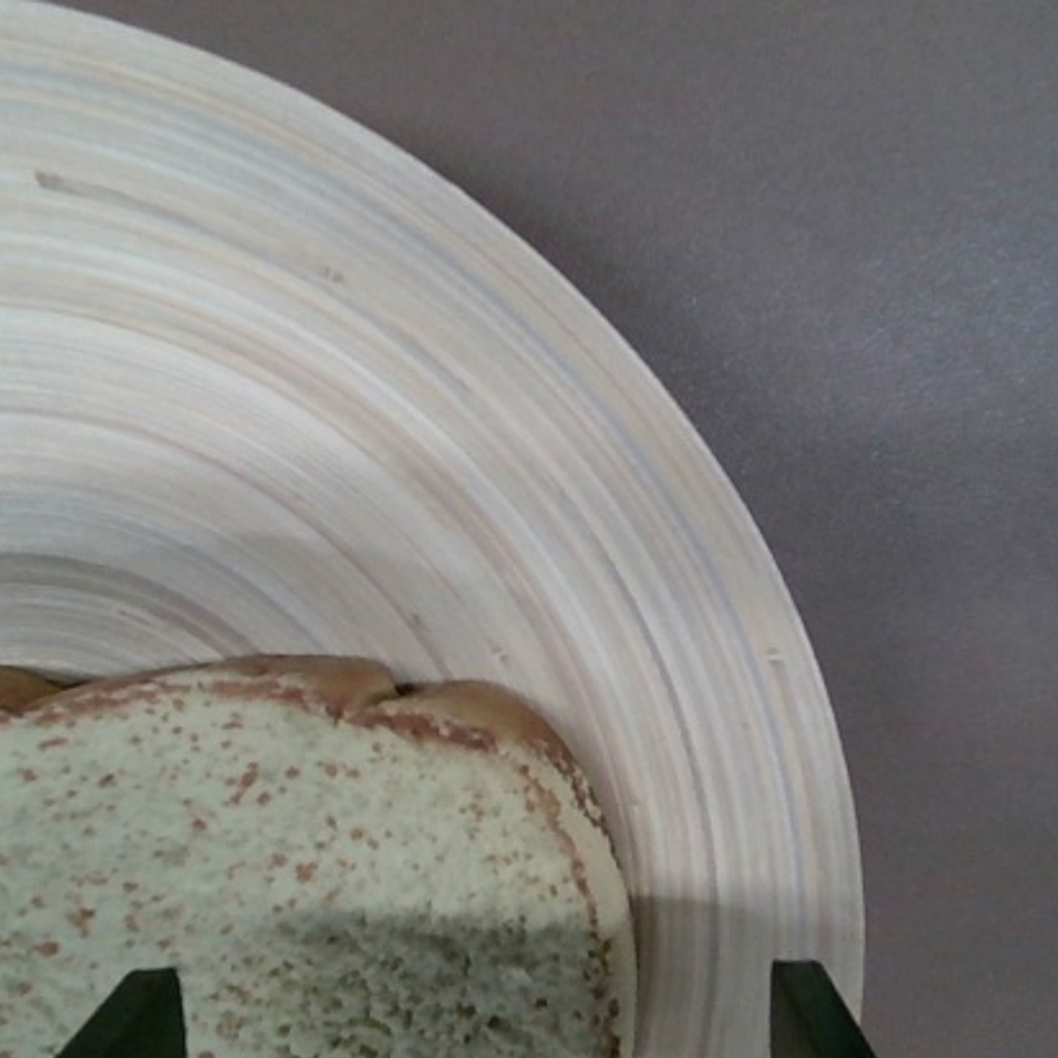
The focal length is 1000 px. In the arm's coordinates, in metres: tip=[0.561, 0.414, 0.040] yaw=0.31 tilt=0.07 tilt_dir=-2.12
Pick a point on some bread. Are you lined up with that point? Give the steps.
Bread: at (368, 866)
Going straight down, the gripper lands at: (481, 962)
Error right in the image ≈ -0.019 m
Error up in the image ≈ 0.017 m
Image right, in the arm's axes = (cos(yaw), sin(yaw)) = (cos(0.31), sin(0.31)) = (0.952, 0.305)
Image up, in the arm's axes = (-sin(yaw), cos(yaw)) = (-0.305, 0.952)
Move = error right × image right + error up × image up = -0.019 × (0.952, 0.305) + 0.017 × (-0.305, 0.952) = (-0.023, 0.010) m
Goal = tip + move = (0.561, 0.414) + (-0.023, 0.010) = (0.538, 0.424) m
Length of the move = √((-0.023)² + 0.010²) = 0.025 m
Lined up (within 0.02 m)? 0.025 ≥ 0.02, so no
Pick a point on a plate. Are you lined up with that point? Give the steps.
Plate: at (121, 365)
Going straight down, the gripper lands at: (481, 962)
Error right in the image ≈ -0.055 m
Error up in the image ≈ 0.101 m
Image right, in the arm's axes = (cos(yaw), sin(yaw)) = (cos(0.31), sin(0.31)) = (0.952, 0.305)
Image up, in the arm's axes = (-sin(yaw), cos(yaw)) = (-0.305, 0.952)
Move = error right × image right + error up × image up = -0.055 × (0.952, 0.305) + 0.101 × (-0.305, 0.952) = (-0.083, 0.079) m
Goal = tip + move = (0.561, 0.414) + (-0.083, 0.079) = (0.478, 0.493) m
Length of the move = √((-0.083)² + 0.079²) = 0.115 m
Lined up (within 0.02 m)? 0.115 ≥ 0.02, so no
